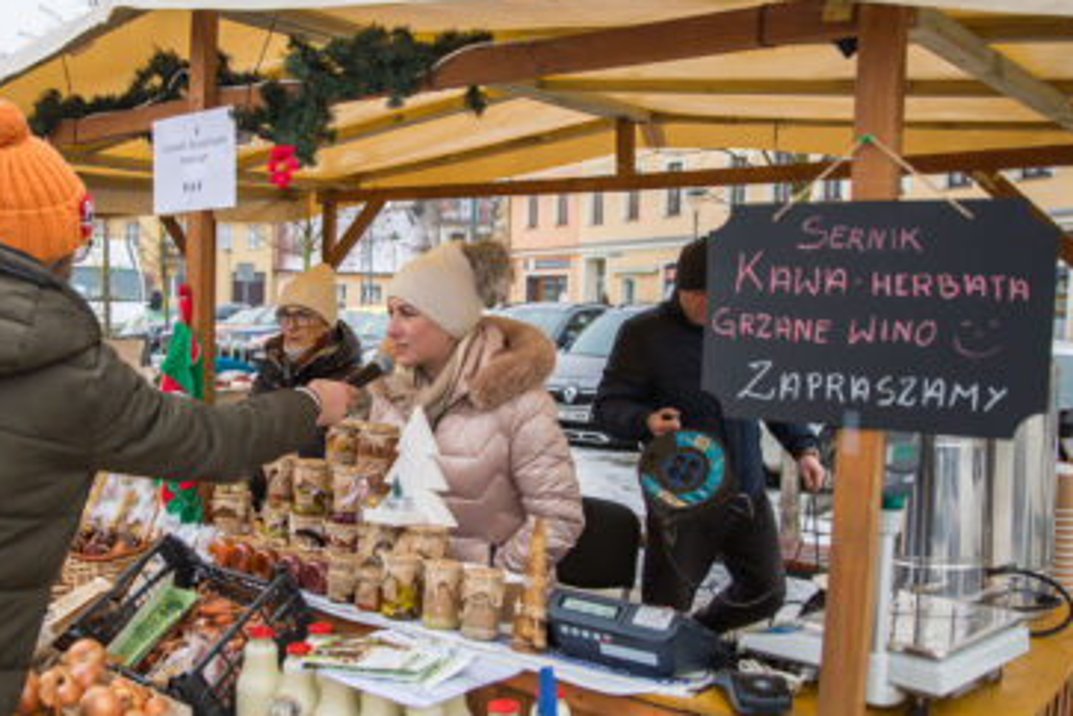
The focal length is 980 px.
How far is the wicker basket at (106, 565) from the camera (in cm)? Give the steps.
Opposite edges: (54, 594), (158, 534)
Physical size ≈ 36.8 cm
Size in pixels = √((158 - 54)² + (594 - 534)²) = 120 px
Depth = focal length × physical size / size in pixels = 980 × 36.8 / 120 = 300.5 cm
